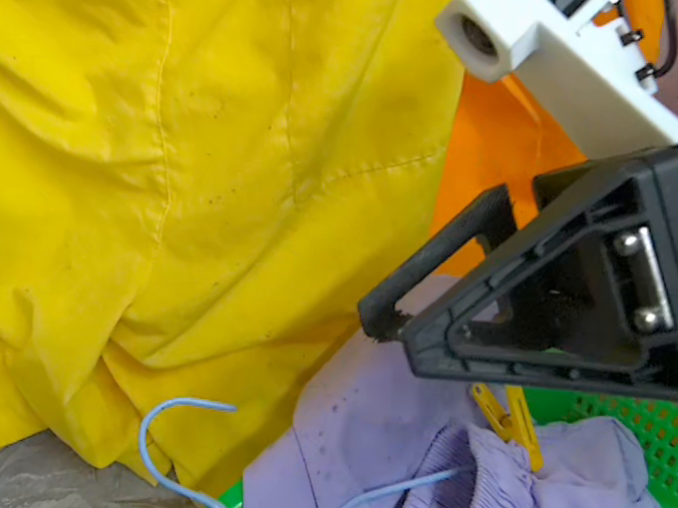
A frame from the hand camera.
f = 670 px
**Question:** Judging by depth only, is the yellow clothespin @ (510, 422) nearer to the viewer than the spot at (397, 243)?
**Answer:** yep

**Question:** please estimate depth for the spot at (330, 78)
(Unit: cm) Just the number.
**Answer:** 34

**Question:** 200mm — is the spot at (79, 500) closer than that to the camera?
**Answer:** nope

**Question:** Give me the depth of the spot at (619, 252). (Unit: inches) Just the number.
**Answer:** 8

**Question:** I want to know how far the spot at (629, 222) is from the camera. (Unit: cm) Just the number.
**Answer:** 20

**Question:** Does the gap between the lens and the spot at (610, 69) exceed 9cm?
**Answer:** yep

